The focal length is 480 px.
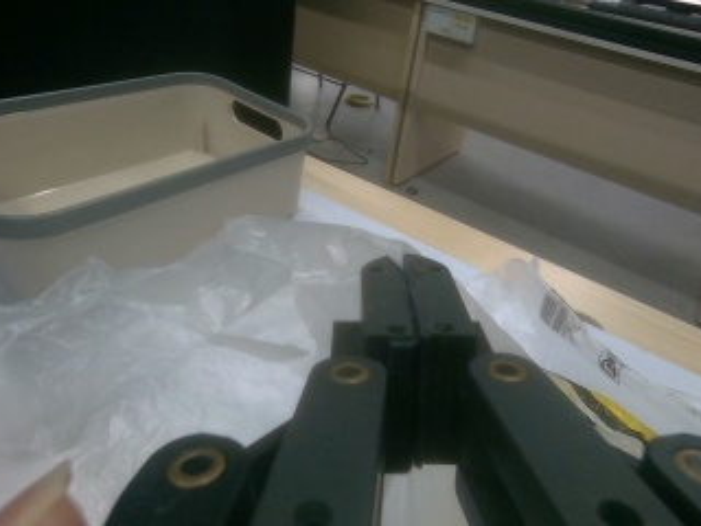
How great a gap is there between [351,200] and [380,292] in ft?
1.467

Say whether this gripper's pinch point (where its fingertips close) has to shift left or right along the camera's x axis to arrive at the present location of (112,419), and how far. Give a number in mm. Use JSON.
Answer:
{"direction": "left", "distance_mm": 147}

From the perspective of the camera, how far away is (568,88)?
139.5cm

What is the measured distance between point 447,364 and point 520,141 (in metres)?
1.638

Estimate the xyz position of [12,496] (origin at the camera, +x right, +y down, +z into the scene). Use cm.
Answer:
(-16.9, 11.6, 23.9)

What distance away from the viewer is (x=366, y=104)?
103.45 inches

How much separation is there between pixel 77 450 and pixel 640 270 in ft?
6.115

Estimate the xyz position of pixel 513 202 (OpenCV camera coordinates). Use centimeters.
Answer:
(67.9, -25.0, 196.8)

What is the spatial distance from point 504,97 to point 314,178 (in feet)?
3.892

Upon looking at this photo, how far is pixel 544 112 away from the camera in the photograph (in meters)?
1.475

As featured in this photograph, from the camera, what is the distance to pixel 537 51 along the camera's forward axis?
1397mm

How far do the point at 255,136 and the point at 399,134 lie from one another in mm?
1393

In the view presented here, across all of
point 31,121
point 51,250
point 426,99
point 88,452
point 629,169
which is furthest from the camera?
point 426,99

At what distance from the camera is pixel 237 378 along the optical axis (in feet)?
0.979

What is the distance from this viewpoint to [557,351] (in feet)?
1.013

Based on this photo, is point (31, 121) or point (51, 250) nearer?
point (51, 250)

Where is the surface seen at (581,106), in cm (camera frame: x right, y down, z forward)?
(68.8, -46.6, 139.8)

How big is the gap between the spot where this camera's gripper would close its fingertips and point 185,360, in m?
0.227

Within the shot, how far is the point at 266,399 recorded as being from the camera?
0.292 m

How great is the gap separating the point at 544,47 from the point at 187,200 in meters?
1.367

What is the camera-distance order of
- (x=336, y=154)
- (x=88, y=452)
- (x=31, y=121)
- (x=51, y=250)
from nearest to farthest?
(x=88, y=452) < (x=51, y=250) < (x=31, y=121) < (x=336, y=154)

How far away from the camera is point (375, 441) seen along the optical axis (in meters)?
0.056

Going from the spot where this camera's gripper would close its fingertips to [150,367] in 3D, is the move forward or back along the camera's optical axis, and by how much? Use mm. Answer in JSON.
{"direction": "forward", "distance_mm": 183}

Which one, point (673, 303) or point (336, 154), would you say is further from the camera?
point (336, 154)

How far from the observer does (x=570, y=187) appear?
2.141m

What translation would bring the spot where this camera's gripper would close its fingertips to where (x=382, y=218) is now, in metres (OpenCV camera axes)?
(0.024, -0.055, 0.404)

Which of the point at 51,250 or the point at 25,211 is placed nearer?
the point at 51,250
